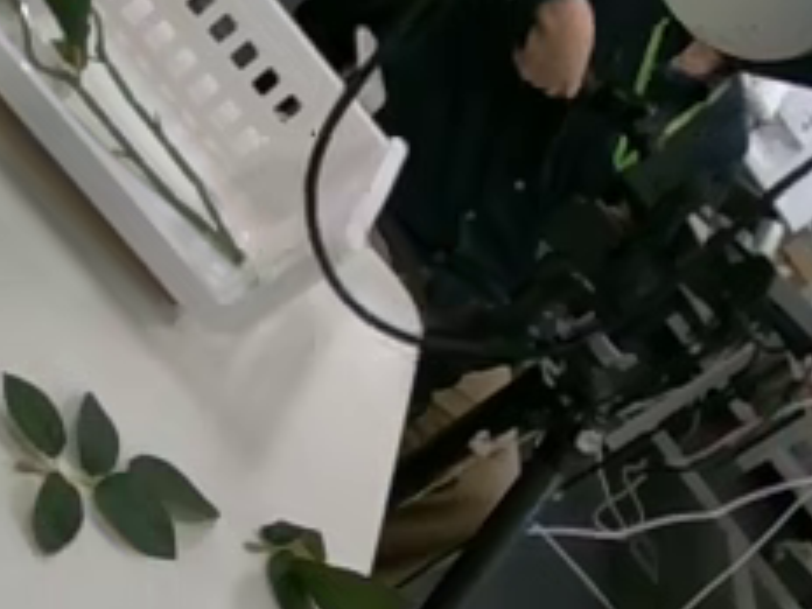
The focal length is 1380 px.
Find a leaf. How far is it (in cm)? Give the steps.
Pixel: (124, 505)
Edges: (101, 479), (173, 551)
Apparent size = sqrt((173 - 101)^2 + (551 - 479)^2) = 102 px
True size ≈ 5.2 cm
Distance from the camera = focal length * true size / apparent size = 1380 * 5.2 / 102 = 70.4 cm
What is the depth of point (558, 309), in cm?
126.9
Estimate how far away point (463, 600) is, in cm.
135.7
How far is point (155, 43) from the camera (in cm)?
101.6
